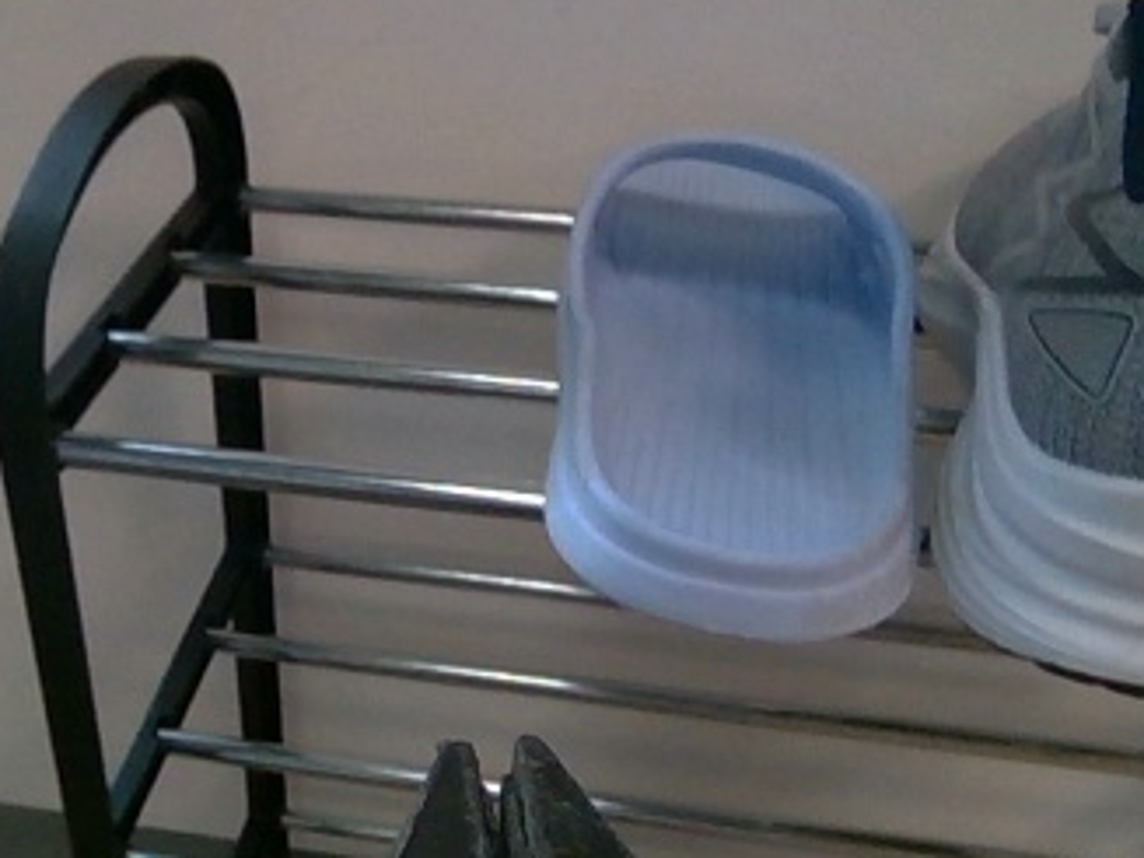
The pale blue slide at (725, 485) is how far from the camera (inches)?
Maybe 12.4 in.
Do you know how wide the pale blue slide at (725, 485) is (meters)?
Something like 0.089 m.
